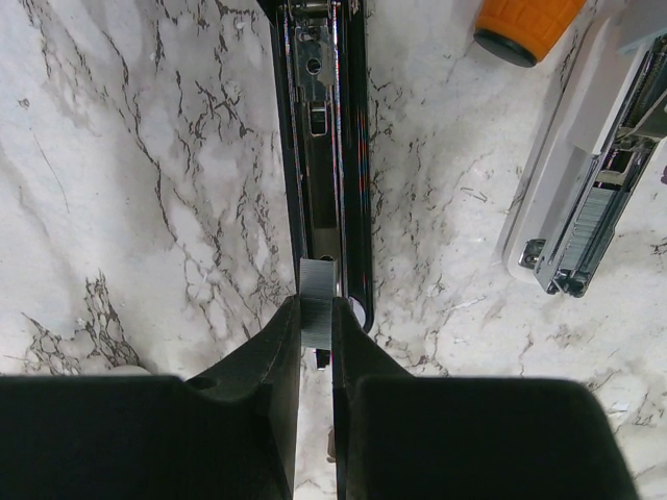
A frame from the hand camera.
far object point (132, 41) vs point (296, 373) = point (132, 41)
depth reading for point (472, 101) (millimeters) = 152
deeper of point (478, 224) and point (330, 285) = point (478, 224)
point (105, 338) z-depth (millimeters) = 223
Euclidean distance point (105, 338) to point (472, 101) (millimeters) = 217
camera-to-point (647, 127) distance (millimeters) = 121
